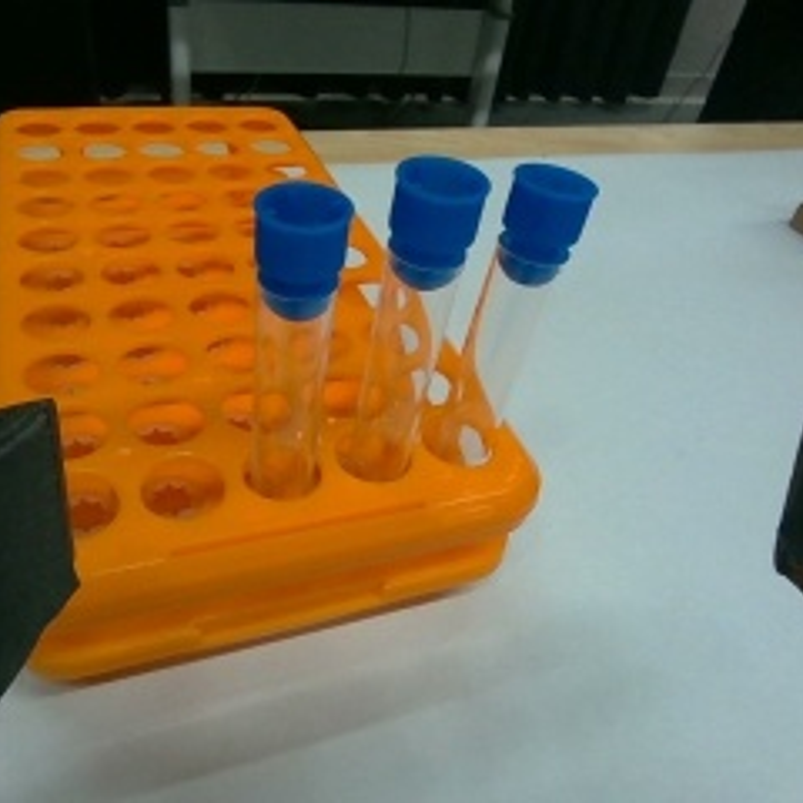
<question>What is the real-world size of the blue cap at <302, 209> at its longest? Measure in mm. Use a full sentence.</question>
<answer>Taking its longest dimension, the blue cap at <302, 209> measures about 23 millimetres.</answer>
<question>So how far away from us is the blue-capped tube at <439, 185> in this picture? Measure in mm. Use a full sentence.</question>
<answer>From the viewpoint of this photo, the blue-capped tube at <439, 185> is 122 millimetres away.</answer>
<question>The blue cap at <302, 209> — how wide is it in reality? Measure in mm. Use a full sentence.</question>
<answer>The true width of the blue cap at <302, 209> is 15 millimetres.</answer>
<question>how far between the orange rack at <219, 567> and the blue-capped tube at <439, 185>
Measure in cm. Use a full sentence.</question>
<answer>Between the orange rack at <219, 567> and the blue-capped tube at <439, 185>, the distance is 8.7 centimetres.</answer>
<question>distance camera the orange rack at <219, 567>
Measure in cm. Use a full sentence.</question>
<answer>Seen from the camera, the orange rack at <219, 567> lies at a depth of 15.0 centimetres.</answer>
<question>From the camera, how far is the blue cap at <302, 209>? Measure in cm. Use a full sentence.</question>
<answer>The blue cap at <302, 209> sits 12.2 centimetres from the camera.</answer>
